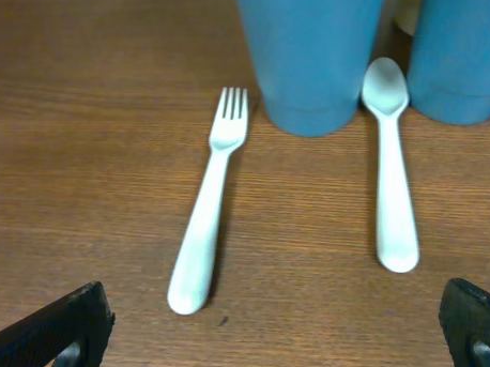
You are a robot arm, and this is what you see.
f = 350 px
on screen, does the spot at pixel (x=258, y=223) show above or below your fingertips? Above.
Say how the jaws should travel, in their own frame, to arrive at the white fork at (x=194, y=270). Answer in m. Left: 0.047 metres / down: 0.061 metres / forward: 0.081 metres.
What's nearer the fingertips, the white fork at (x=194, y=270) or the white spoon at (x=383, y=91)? The white fork.
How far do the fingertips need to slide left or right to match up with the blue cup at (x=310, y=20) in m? Right: 0.016 metres.
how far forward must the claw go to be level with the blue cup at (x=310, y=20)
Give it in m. ~0.114 metres.
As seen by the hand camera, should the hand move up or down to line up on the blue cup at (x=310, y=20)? Up.
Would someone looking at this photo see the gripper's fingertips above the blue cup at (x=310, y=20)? No.
